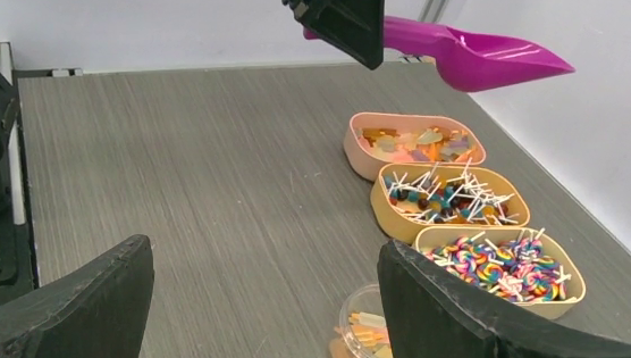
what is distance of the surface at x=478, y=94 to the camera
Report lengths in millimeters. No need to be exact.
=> 901 millimeters
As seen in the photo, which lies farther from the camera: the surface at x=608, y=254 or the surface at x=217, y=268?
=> the surface at x=608, y=254
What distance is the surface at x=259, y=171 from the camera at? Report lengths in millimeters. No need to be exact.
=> 607 millimeters
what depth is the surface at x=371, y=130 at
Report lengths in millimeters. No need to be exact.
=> 700 millimeters
